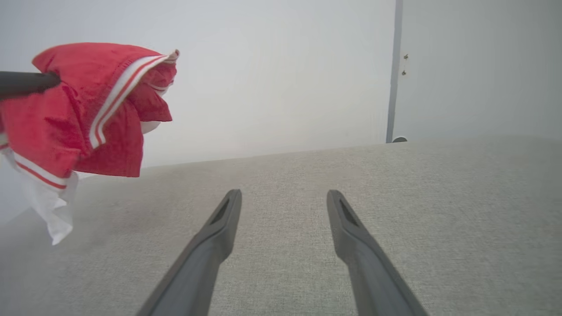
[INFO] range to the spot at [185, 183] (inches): 15.1
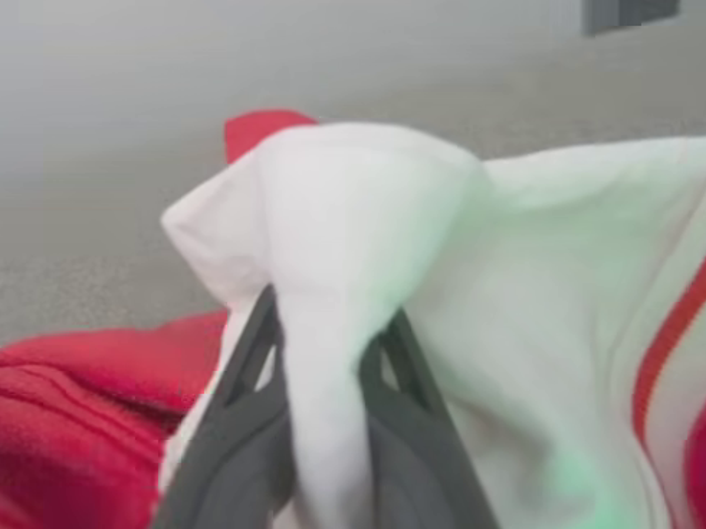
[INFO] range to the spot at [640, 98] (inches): 10.0
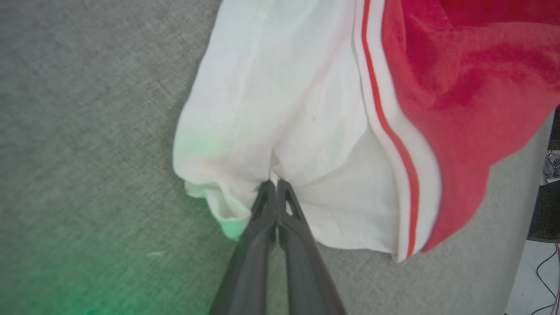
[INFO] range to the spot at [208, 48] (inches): 3.2
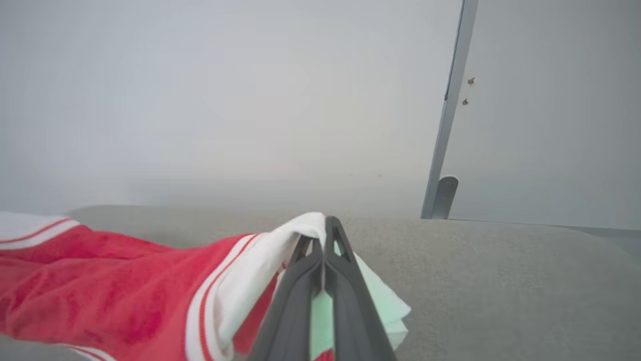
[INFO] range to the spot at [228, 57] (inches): 16.2
